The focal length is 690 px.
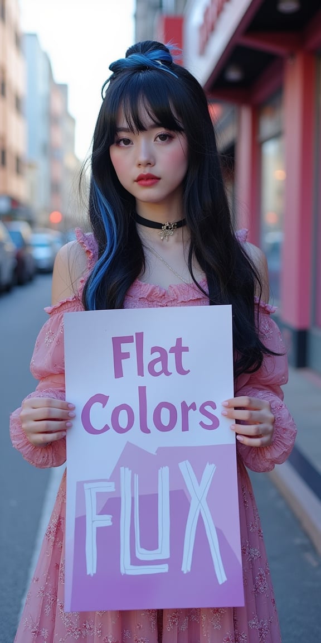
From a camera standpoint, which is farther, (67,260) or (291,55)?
(291,55)

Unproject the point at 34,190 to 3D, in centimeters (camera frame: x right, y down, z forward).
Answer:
(-1127, -1171, 6128)

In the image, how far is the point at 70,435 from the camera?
62.1 inches

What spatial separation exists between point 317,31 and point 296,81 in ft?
2.23

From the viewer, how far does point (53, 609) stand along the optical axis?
173 cm

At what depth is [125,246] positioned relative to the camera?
1.78 metres

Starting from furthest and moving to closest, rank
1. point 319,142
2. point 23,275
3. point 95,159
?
point 23,275
point 319,142
point 95,159

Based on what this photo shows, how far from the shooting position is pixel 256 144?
1042 cm

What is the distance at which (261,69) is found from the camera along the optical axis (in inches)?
365

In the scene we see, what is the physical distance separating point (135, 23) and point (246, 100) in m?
43.1

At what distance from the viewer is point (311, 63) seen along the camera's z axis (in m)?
7.01

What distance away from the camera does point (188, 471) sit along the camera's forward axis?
1.56 m

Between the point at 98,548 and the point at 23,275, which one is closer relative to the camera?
the point at 98,548

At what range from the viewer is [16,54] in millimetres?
42031

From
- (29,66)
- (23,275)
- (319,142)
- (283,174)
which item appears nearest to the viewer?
(319,142)

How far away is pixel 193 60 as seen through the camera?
11797 mm

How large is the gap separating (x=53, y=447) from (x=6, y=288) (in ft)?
51.4

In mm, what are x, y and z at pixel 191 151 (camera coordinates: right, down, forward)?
(79, -435, 1762)

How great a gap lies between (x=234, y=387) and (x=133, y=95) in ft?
2.49

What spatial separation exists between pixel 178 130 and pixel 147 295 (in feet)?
1.37

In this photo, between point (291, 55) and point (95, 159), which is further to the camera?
point (291, 55)

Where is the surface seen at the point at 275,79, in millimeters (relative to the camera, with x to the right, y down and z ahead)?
(1457, -3073, 8734)

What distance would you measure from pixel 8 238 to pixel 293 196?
10.7 m
